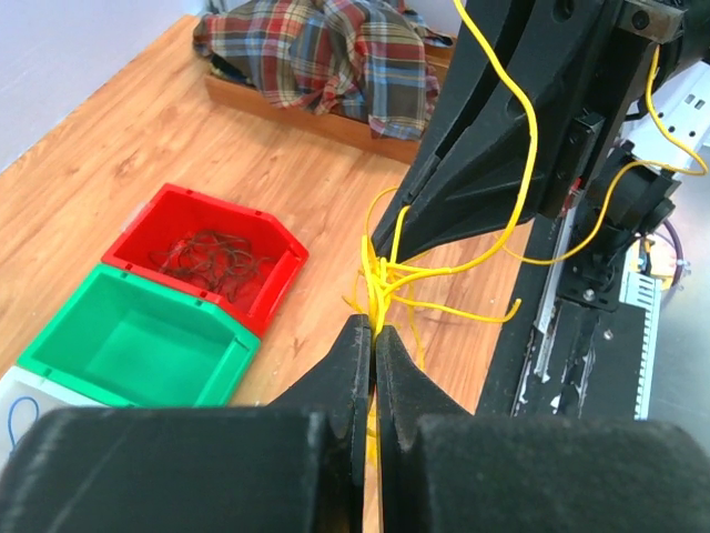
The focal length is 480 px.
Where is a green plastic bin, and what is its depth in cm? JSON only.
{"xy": [143, 347], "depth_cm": 52.6}
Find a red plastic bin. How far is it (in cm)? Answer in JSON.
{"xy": [182, 211], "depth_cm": 56.5}
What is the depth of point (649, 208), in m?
0.483
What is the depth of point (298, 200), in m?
0.643
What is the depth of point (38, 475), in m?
0.032
